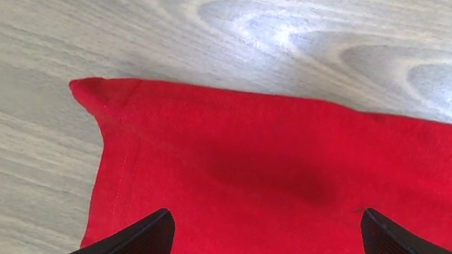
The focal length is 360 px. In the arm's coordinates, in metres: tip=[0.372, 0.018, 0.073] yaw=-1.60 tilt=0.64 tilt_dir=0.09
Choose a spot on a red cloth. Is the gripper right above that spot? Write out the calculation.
Red cloth: pixel (266, 181)
Where the gripper would land: (277, 182)
Error right in the picture ≈ -0.007 m
Error up in the picture ≈ 0.001 m
Picture right, in the arm's axes = (cos(yaw), sin(yaw)) = (cos(-1.60), sin(-1.60)) = (-0.029, -1.000)
Picture up, in the arm's axes = (-sin(yaw), cos(yaw)) = (1.000, -0.029)
Move = error right × picture right + error up × picture up = -0.007 × (-0.029, -1.000) + 0.001 × (1.000, -0.029) = (0.001, 0.007) m
Target = tip + move = (0.372, 0.018) + (0.001, 0.007) = (0.373, 0.025) m
Distance to move = √(0.001² + 0.007²) = 0.007 m
Lined up (within 0.02 m)? 0.007 < 0.02, so yes
